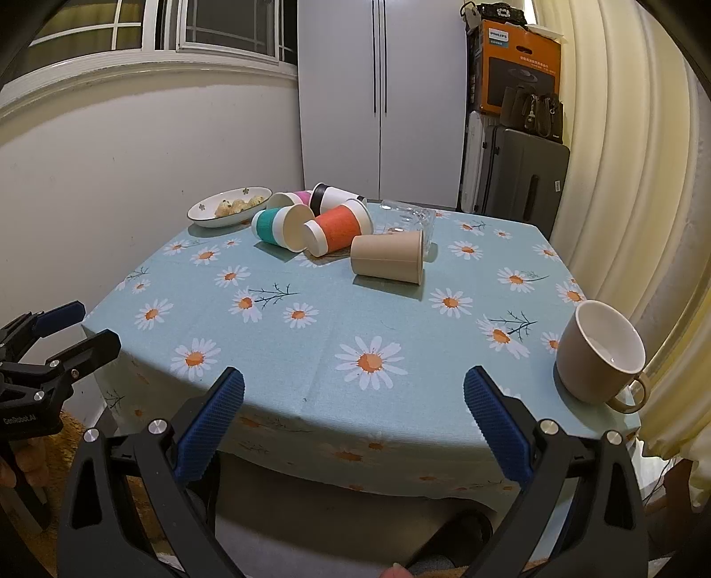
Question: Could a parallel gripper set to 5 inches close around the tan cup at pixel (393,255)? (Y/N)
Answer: Y

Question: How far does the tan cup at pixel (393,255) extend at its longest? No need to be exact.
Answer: roughly 3 inches

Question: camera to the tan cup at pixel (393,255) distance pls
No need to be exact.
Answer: roughly 12 inches

